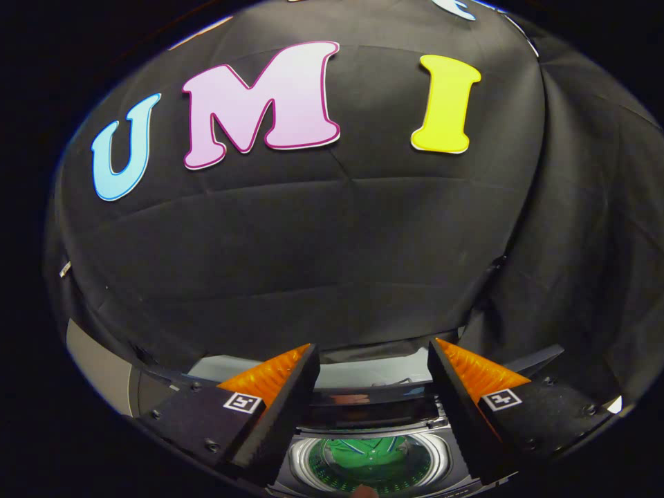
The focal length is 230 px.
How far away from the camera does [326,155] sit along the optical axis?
428mm

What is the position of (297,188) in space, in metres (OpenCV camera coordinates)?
(-0.076, -0.146, 0.464)

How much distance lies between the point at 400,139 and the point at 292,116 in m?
0.230

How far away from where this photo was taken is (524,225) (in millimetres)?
495

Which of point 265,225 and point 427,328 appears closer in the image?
point 265,225

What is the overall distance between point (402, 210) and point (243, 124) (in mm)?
422

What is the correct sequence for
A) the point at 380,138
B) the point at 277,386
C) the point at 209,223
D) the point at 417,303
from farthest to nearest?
the point at 417,303 > the point at 209,223 > the point at 380,138 > the point at 277,386

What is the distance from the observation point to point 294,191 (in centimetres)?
46.8

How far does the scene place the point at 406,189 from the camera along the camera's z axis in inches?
18.69

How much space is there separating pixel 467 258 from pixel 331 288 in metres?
0.412

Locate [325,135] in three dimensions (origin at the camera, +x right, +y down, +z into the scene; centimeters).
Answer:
(-2.4, -26.1, 40.4)

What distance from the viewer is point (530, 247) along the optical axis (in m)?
0.480

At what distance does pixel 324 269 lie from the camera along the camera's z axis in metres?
0.575

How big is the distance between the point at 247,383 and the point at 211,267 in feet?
1.767

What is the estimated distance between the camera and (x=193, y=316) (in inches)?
25.26

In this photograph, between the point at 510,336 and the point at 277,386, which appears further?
the point at 510,336

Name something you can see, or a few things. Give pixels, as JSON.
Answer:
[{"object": "washing machine", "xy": [370, 416]}]

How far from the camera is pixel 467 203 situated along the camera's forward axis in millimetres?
494
